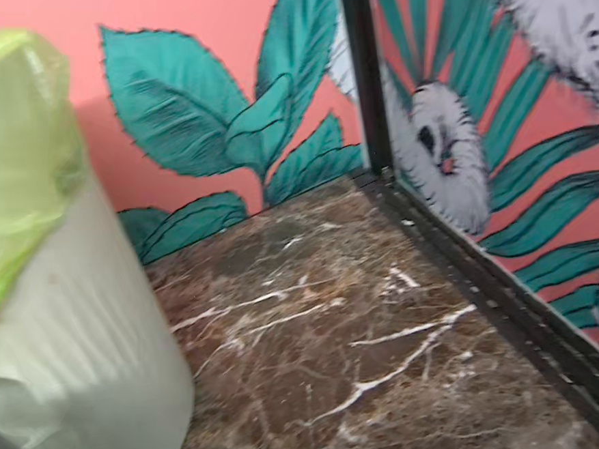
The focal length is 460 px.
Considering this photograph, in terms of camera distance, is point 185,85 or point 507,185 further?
point 185,85

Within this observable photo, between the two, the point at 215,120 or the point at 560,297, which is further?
the point at 215,120

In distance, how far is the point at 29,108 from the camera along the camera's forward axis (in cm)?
24.2

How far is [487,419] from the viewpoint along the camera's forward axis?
12.97 inches

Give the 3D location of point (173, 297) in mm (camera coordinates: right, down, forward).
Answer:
(-152, 84, 544)

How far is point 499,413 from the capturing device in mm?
330

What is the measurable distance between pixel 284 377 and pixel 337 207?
241 millimetres

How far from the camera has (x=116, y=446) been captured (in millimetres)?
316

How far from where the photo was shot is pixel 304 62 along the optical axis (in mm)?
625

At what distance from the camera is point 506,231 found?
18.84 inches

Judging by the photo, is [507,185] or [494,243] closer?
[507,185]

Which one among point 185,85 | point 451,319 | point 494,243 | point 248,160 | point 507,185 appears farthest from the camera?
point 248,160

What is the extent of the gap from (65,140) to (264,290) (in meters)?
0.284

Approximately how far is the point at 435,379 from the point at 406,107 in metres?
0.335

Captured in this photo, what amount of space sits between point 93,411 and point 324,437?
172 mm

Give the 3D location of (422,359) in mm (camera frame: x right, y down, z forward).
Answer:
(103, 108, 383)

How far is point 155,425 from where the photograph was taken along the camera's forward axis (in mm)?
348

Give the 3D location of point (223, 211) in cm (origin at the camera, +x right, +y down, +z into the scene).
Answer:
(-11.4, -1.5, 67.5)

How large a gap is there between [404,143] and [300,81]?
0.161 meters

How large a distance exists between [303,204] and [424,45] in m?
0.232

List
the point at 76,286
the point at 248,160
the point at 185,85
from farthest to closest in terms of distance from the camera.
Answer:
the point at 248,160
the point at 185,85
the point at 76,286

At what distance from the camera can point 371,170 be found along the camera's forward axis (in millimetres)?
696

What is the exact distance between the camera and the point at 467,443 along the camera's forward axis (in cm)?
32.0
